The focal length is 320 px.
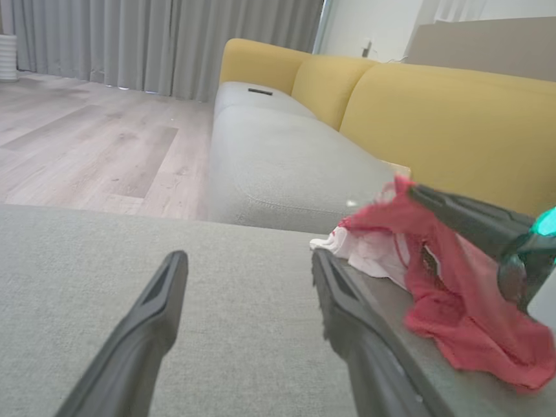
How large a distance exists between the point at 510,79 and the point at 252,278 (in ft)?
3.01

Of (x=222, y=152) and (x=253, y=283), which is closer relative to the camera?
(x=253, y=283)

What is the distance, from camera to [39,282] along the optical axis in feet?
0.83

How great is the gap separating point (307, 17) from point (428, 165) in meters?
3.03

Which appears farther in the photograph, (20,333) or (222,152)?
(222,152)

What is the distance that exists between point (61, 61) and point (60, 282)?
12.676 ft

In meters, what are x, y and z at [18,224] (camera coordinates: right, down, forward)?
(-0.301, 0.017, 0.335)

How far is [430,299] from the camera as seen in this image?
319 mm

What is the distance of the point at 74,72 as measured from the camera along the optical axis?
3.19 metres

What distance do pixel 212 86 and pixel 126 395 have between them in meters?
3.79

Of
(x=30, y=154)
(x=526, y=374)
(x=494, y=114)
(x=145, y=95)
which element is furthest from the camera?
(x=145, y=95)

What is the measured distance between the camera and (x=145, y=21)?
3.13 metres

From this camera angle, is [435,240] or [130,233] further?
[130,233]

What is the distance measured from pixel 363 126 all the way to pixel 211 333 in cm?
136.1

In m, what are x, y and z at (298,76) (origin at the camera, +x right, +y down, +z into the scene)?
(0.158, -1.065, 2.658)

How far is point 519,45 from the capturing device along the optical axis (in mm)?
1144

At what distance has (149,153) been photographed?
169.2 cm

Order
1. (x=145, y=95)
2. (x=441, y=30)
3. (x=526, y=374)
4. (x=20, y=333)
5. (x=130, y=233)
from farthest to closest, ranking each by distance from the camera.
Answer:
1. (x=145, y=95)
2. (x=441, y=30)
3. (x=130, y=233)
4. (x=526, y=374)
5. (x=20, y=333)

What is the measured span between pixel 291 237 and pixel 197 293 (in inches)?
7.33

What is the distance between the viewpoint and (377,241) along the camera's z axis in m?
0.39

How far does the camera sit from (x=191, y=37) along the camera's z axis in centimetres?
328.5

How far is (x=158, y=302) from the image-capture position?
3.01 inches

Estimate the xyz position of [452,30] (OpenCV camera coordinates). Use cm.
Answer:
(75.9, -77.5, 147.8)
